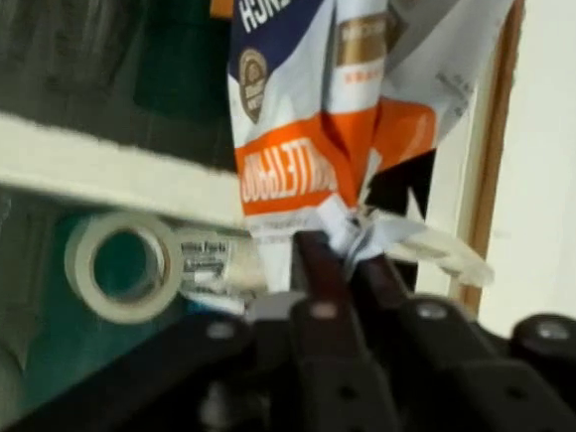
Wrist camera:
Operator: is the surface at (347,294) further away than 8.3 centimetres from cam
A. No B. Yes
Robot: B
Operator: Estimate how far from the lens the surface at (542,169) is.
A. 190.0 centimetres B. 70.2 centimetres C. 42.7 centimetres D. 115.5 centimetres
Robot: C
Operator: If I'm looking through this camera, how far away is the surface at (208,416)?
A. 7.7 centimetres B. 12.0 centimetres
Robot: B
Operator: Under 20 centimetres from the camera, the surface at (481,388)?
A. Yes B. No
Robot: A
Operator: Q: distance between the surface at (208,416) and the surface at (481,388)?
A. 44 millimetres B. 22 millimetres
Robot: A
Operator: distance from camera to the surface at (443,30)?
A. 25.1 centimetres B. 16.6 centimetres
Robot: B
